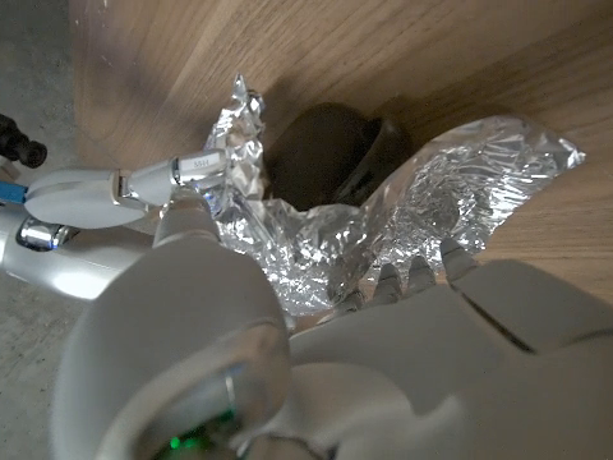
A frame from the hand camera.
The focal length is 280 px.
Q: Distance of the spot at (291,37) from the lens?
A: approx. 7.3 inches
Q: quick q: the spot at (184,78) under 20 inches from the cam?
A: yes
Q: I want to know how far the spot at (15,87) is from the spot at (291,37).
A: approx. 31.1 inches
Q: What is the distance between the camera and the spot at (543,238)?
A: approx. 7.1 inches
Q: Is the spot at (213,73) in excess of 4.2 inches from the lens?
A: yes
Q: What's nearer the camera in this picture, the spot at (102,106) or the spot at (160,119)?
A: the spot at (160,119)
